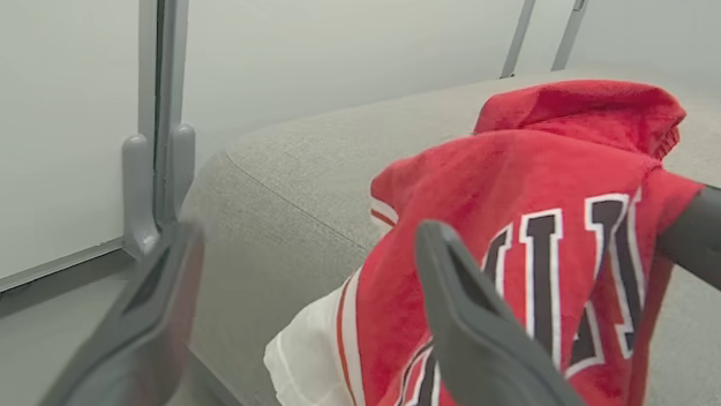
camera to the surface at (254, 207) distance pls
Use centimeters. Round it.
approx. 50 cm

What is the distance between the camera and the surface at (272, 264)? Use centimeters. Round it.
approx. 48 cm

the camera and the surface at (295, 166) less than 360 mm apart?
nope

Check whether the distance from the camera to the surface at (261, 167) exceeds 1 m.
nope

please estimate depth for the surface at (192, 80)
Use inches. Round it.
approx. 32 in

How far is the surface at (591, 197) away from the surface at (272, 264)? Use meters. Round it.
approx. 0.35 m

